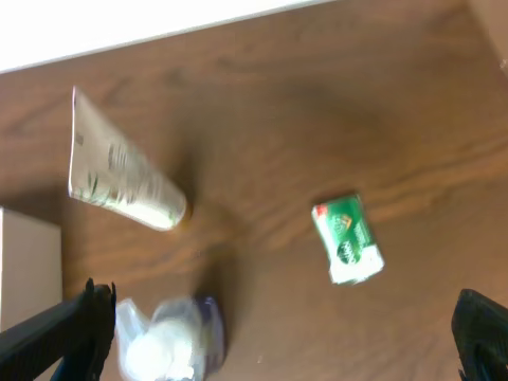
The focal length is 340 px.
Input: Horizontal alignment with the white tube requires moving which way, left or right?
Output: left
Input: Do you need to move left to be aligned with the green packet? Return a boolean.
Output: false
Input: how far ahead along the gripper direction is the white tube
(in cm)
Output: ~17.0 cm
